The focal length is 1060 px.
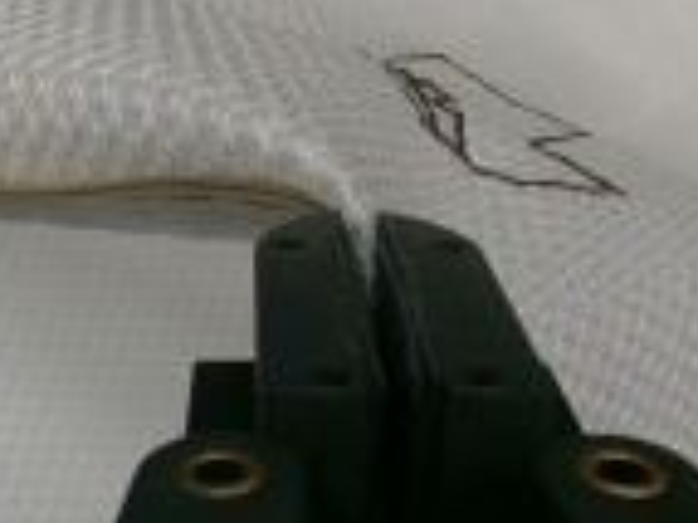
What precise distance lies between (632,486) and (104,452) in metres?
0.16

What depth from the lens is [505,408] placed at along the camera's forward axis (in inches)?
3.18

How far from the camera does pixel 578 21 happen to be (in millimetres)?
309

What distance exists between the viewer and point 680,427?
0.22 metres

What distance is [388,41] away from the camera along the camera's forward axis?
289 mm

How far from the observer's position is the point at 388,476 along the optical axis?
8.9 cm

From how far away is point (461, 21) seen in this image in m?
0.30

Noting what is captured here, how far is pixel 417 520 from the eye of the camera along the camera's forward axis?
0.08 m

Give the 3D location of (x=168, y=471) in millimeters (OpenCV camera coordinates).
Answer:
(-13, 15, 74)

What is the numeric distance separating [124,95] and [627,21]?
198 mm

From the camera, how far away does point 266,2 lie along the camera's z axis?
0.28 metres

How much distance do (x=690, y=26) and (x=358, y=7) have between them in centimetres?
9.8

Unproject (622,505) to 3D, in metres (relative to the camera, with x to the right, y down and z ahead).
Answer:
(0.018, 0.016, 0.071)

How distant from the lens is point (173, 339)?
0.746ft

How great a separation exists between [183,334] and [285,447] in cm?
15.5

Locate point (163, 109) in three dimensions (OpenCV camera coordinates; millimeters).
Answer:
(-27, -22, 154)

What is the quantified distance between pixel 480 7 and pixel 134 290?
5.37 inches

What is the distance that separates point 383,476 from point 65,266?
6.23 inches
